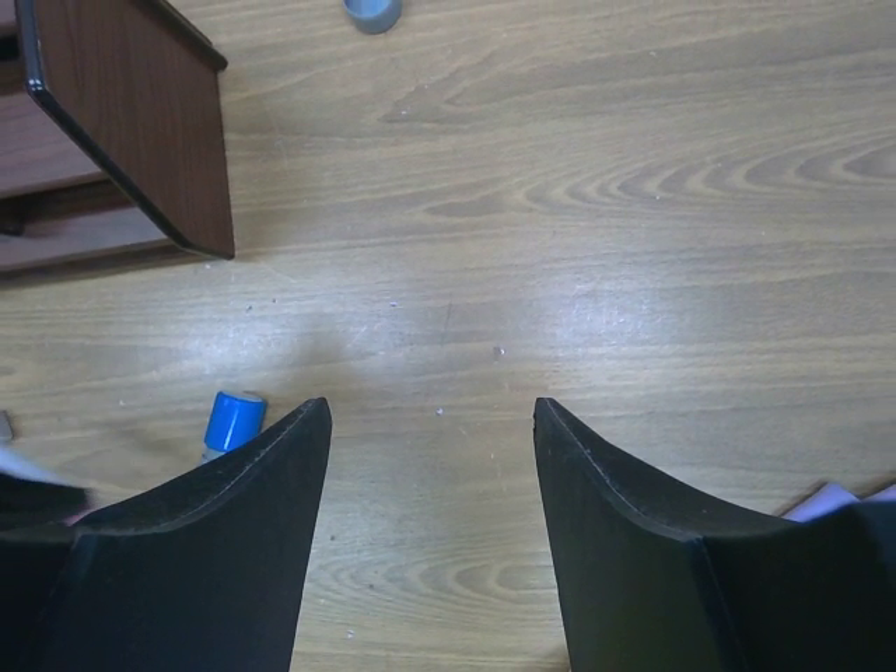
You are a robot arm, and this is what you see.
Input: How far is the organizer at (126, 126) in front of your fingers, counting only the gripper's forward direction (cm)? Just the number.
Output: 15.9
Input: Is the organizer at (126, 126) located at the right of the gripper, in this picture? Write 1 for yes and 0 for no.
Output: 0
